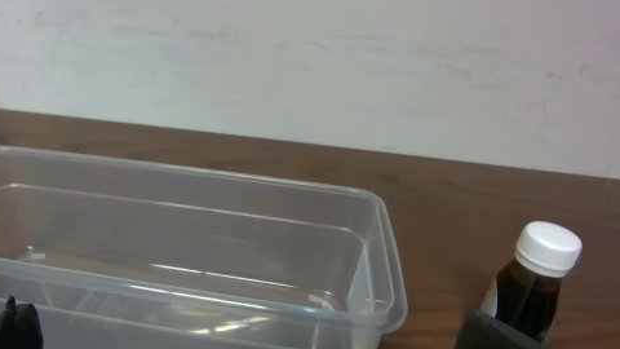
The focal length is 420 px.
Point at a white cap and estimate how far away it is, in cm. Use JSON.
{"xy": [549, 246], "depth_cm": 23.9}
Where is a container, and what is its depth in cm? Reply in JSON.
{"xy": [209, 281], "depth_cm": 35.5}
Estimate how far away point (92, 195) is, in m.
0.336
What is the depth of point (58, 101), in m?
0.654
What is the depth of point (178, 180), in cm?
31.7
